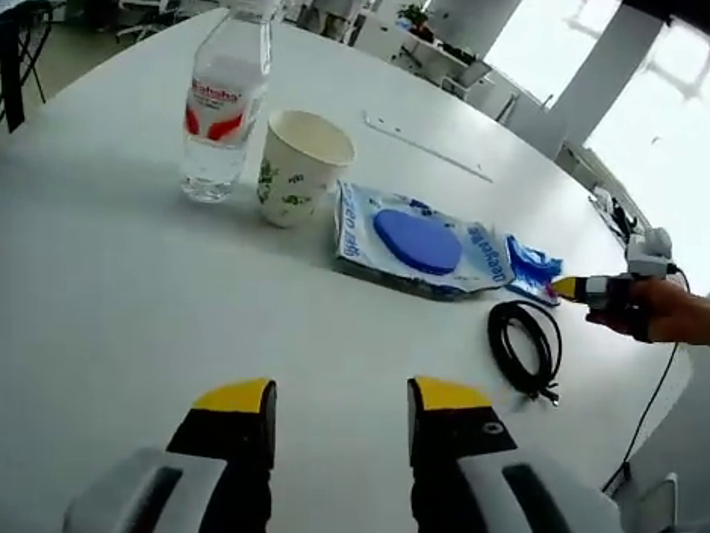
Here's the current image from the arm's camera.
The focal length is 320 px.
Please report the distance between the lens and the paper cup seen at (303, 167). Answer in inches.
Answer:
~8.6 inches
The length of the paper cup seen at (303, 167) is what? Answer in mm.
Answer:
~95 millimeters
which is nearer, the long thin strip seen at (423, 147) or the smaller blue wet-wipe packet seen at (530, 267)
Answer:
the smaller blue wet-wipe packet
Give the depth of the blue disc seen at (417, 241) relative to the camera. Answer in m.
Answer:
~0.316 meters
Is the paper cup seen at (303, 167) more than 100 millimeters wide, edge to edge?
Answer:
no
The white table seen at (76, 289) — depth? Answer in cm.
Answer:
~15.6 centimeters
